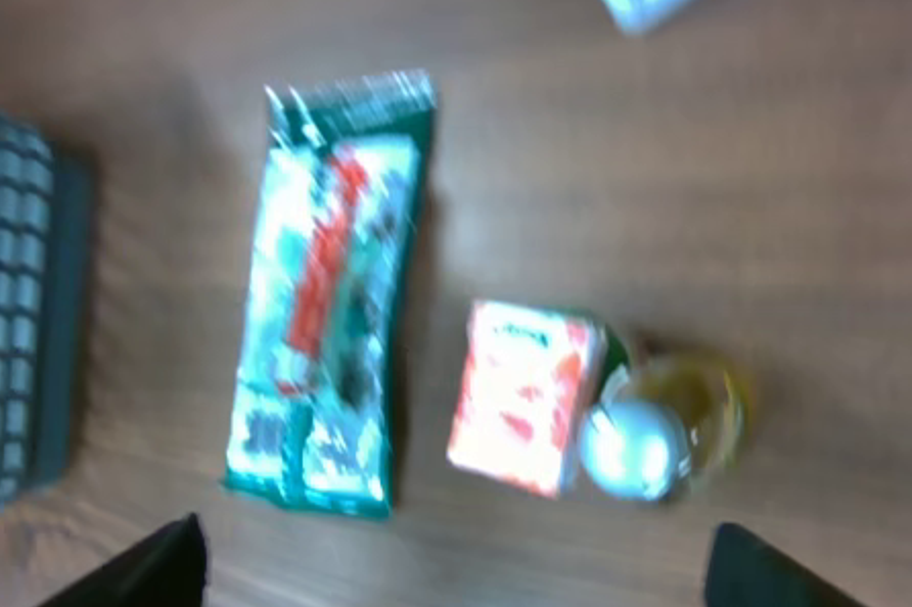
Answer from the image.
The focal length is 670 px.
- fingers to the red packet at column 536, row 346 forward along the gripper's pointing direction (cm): 17.7
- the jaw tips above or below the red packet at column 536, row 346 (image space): below
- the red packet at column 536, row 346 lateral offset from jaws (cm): right by 3.3
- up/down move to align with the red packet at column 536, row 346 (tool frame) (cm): down by 5.8
